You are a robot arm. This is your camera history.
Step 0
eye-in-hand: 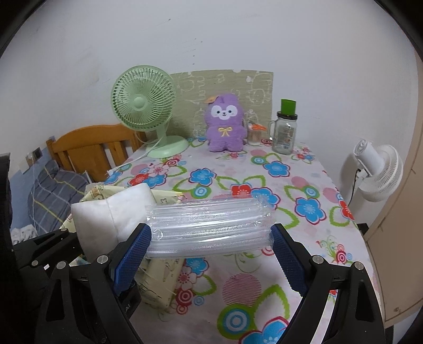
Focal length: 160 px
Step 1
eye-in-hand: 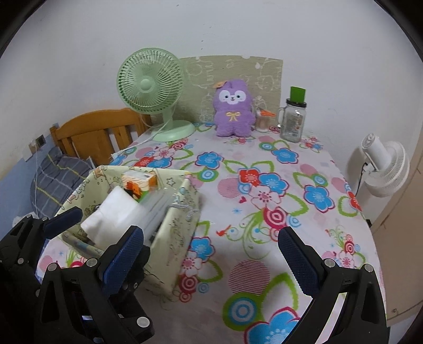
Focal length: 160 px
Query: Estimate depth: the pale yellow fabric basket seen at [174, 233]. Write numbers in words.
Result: seven inches
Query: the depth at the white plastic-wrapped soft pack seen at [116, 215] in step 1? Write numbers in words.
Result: eight inches
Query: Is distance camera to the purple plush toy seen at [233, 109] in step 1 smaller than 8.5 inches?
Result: no
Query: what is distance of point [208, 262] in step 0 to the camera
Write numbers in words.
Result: ten inches
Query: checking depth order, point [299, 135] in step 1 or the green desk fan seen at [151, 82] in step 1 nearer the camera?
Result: the green desk fan seen at [151, 82] in step 1
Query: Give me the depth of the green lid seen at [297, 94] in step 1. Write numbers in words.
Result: sixteen inches
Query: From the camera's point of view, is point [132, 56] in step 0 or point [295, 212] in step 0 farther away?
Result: point [132, 56] in step 0
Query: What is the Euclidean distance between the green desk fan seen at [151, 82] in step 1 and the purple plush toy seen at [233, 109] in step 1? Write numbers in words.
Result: eleven inches
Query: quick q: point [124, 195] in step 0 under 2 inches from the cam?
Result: no
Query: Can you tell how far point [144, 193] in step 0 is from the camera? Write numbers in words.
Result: six inches
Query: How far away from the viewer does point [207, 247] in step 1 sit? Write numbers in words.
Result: nine inches
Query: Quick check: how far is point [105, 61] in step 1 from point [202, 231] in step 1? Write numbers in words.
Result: thirty-three inches
